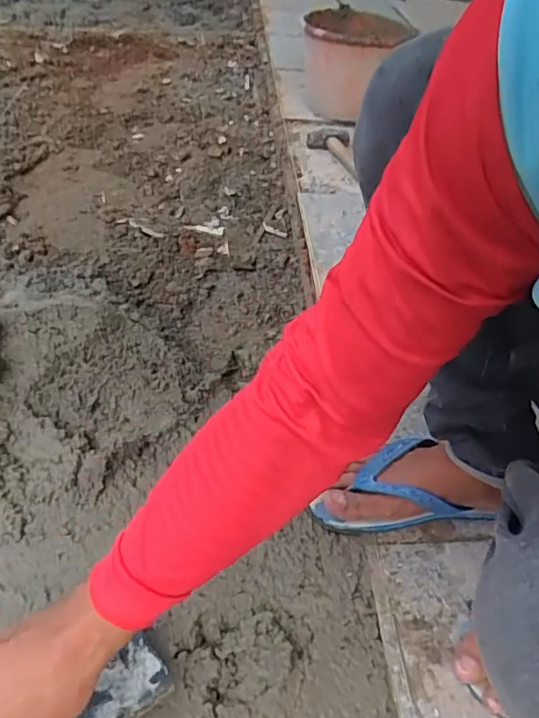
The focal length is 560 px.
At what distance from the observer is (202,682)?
508 mm

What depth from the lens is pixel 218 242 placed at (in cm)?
109.8

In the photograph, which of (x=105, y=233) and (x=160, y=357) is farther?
(x=105, y=233)

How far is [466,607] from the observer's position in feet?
1.832

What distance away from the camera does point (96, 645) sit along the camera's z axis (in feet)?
1.289

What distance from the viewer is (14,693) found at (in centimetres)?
39.2

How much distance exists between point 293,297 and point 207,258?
0.180m

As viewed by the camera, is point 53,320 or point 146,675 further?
point 53,320

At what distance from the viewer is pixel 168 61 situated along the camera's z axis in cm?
183.5

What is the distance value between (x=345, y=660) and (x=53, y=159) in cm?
122.5

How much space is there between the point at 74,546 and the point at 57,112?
4.340ft

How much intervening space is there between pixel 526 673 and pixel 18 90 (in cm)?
181.7

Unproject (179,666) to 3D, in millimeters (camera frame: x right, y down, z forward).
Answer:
(-83, 284, 518)

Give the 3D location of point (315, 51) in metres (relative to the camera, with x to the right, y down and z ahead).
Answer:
(0.109, -0.731, 1.324)

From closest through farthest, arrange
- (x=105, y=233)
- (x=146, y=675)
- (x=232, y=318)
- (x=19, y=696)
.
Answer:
(x=19, y=696)
(x=146, y=675)
(x=232, y=318)
(x=105, y=233)

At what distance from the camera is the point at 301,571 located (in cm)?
58.4

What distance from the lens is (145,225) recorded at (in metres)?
1.120

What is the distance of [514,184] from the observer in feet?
0.707

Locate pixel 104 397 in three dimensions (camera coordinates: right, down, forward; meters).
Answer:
(-0.208, 0.049, 0.711)

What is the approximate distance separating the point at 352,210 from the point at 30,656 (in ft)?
3.088

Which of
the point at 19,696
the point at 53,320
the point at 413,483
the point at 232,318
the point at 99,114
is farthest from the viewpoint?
the point at 99,114

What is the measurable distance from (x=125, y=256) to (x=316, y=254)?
35.0 cm

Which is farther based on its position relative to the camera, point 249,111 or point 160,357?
point 249,111
